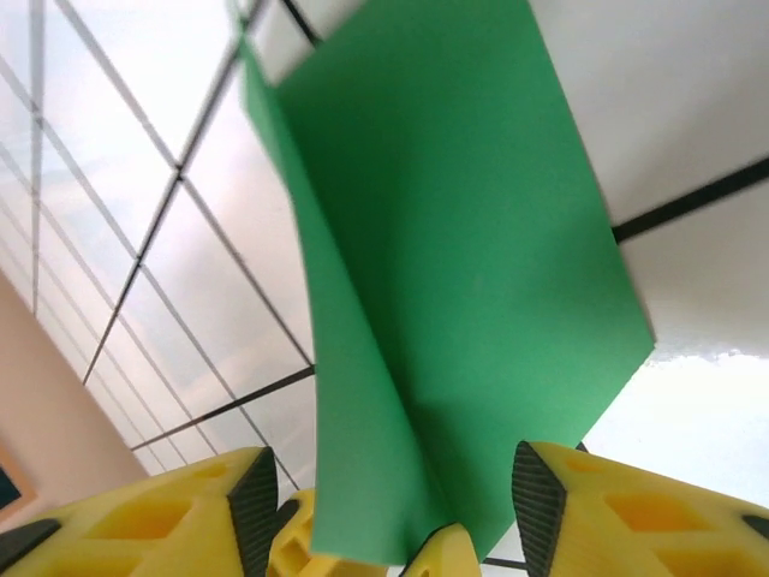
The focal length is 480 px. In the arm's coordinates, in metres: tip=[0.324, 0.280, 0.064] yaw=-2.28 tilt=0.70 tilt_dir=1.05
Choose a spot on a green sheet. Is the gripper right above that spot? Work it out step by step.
Green sheet: at (478, 323)
Going straight down, the gripper lands at: (513, 340)
Gap right in the image ≈ -0.011 m
Gap up in the image ≈ 0.002 m
Image right, in the arm's axes = (cos(yaw), sin(yaw)) = (cos(-2.28), sin(-2.28)) = (-0.651, -0.759)
Image up, in the arm's axes = (-sin(yaw), cos(yaw)) = (0.759, -0.651)
Move = gap right × image right + gap up × image up = -0.011 × (-0.651, -0.759) + 0.002 × (0.759, -0.651) = (0.009, 0.007) m
New position = tip + move = (0.324, 0.280) + (0.009, 0.007) = (0.333, 0.287) m
Length of the move = √(0.009² + 0.007²) = 0.011 m
Lined up (within 0.02 m)? 0.011 < 0.02, so yes
